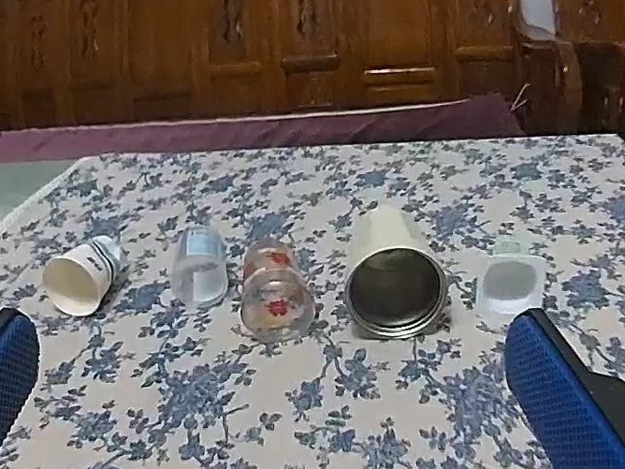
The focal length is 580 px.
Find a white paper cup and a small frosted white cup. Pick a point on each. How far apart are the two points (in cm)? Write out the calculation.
White paper cup: at (80, 279), depth ≈ 57.3 cm
Small frosted white cup: at (509, 281), depth ≈ 48.3 cm
Gap across the image ≈ 41.6 cm
Depth gap = 57.3 - 48.3 = 9.0 cm
Total distance = sqrt(gap across the image^2 + depth gap^2) = sqrt(41.6^2 + 9.0^2) = 42.6 cm
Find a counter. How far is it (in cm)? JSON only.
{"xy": [462, 461], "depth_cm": 34.6}
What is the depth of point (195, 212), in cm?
80.2
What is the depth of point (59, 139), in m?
1.672
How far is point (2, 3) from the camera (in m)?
1.862
